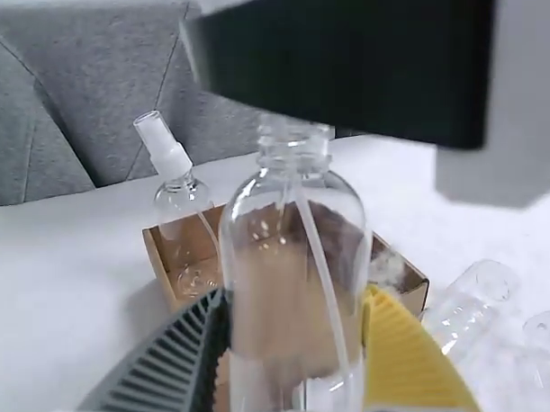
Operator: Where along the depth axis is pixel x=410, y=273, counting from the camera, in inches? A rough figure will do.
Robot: That's 11 inches.
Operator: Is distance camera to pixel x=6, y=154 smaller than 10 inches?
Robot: no
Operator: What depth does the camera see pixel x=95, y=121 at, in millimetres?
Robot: Its depth is about 487 millimetres.
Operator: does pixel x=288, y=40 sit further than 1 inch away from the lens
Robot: yes
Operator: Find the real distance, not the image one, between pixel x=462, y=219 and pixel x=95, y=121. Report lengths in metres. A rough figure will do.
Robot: Looks like 0.42 metres.
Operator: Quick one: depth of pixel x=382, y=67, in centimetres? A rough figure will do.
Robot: Roughly 6 centimetres.
